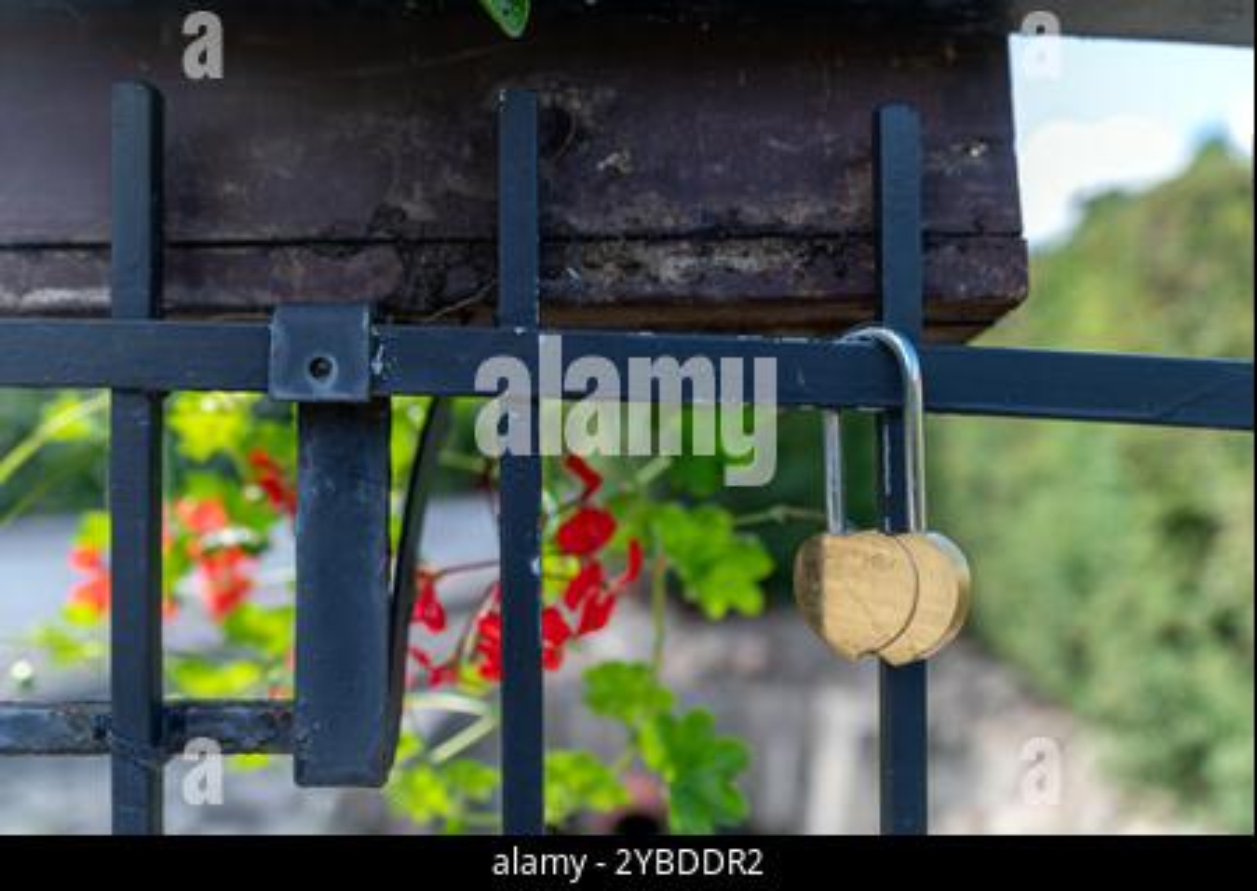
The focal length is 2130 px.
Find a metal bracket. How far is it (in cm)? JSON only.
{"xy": [336, 546], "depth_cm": 54.1}
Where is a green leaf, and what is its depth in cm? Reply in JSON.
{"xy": [696, 772], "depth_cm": 76.6}
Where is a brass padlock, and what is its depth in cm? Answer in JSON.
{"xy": [920, 537], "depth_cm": 53.1}
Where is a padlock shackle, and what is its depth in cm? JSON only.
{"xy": [909, 414], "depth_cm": 54.0}
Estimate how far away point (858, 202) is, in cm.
57.2
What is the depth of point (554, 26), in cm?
57.4
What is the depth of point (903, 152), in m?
0.55
